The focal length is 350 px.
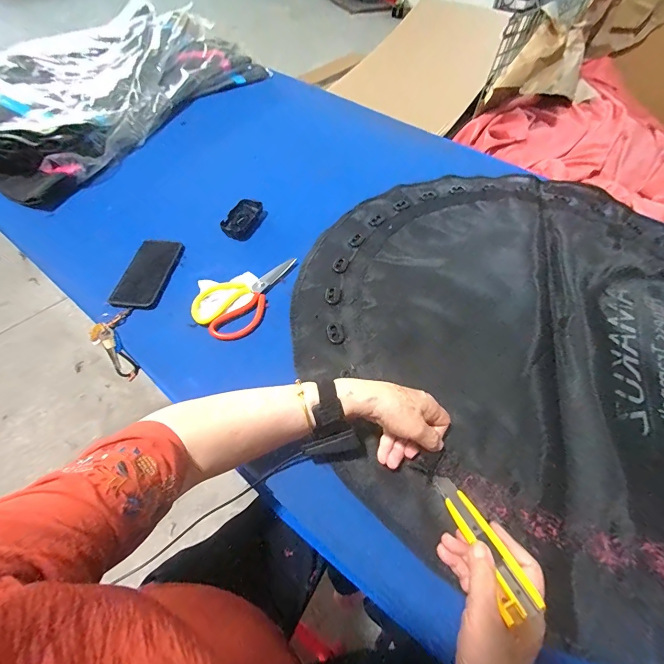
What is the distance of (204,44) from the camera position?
1.235 m

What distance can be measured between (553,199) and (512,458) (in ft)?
2.237

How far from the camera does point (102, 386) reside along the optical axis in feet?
4.239

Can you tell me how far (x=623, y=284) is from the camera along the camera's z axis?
0.672 meters

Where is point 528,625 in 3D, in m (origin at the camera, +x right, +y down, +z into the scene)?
(0.175, 0.261, 0.310)

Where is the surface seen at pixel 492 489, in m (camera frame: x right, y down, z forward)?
(0.200, 0.196, 0.433)

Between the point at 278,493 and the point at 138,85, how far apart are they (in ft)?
3.814

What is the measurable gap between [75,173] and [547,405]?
103.5 centimetres

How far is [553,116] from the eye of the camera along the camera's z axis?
4.892 ft

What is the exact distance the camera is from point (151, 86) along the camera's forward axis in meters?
1.007

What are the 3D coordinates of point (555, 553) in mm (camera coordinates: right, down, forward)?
(254, 252, 395)

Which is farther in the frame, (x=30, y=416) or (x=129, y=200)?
(x=30, y=416)

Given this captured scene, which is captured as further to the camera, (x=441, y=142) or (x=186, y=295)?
(x=441, y=142)

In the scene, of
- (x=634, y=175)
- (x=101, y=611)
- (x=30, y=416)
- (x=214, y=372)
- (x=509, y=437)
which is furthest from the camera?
(x=634, y=175)

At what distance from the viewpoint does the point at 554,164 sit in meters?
1.324

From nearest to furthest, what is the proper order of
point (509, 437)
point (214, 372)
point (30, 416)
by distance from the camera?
point (509, 437)
point (214, 372)
point (30, 416)

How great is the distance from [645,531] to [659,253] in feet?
1.979

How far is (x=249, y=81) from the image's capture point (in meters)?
1.158

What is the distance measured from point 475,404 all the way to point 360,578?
278 mm

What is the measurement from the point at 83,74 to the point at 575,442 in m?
1.457

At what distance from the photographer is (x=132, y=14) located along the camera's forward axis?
1.279 meters

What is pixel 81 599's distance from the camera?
8.41 inches

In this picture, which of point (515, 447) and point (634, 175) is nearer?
point (515, 447)
